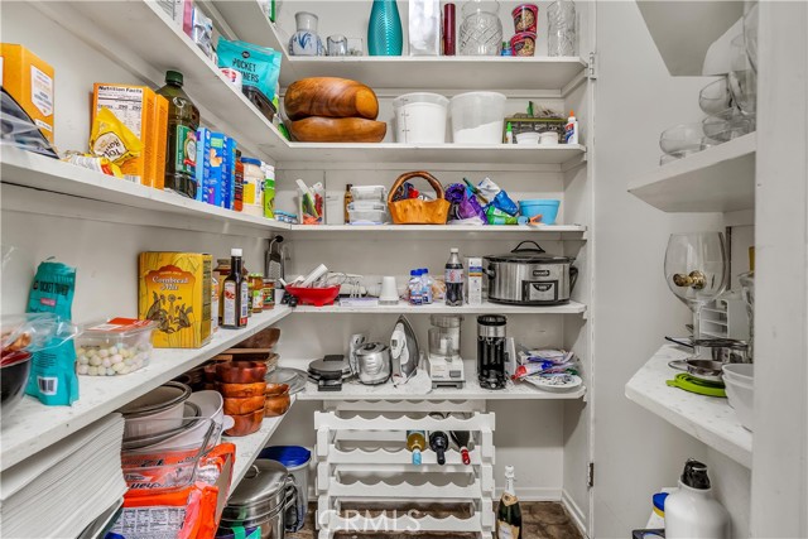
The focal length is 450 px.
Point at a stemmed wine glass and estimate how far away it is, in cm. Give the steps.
Pixel: (696, 272)
Edge pixels: (696, 232), (697, 355)
Size in pixels = √((697 - 696)² + (355 - 232)²) = 123 px
True size ≈ 25.3 cm
Depth = focal length × true size / size in pixels = 450 × 25.3 / 123 = 92.6 cm
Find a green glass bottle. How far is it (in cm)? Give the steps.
Pixel: (181, 136)
Edge pixels: (176, 71), (186, 196)
Size in pixels = √((186 - 176)² + (196 - 71)²) = 125 px
True size ≈ 28.8 cm
Depth = focal length × true size / size in pixels = 450 × 28.8 / 125 = 103.7 cm
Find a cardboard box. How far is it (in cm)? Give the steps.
Pixel: (136, 121)
Edge pixels: (119, 85), (154, 186)
Size in pixels = √((154 - 119)² + (186 - 85)²) = 107 px
True size ≈ 21.7 cm
Depth = focal length × true size / size in pixels = 450 × 21.7 / 107 = 91.3 cm
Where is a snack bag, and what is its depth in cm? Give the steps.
Pixel: (57, 350)
Edge pixels: (53, 261), (54, 405)
Size in pixels = √((54 - 53)² + (405 - 261)²) = 144 px
True size ≈ 23.3 cm
Depth = focal length × true size / size in pixels = 450 × 23.3 / 144 = 72.8 cm
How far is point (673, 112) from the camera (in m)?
1.318
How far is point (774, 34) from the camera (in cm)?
56.1
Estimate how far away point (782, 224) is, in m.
0.556
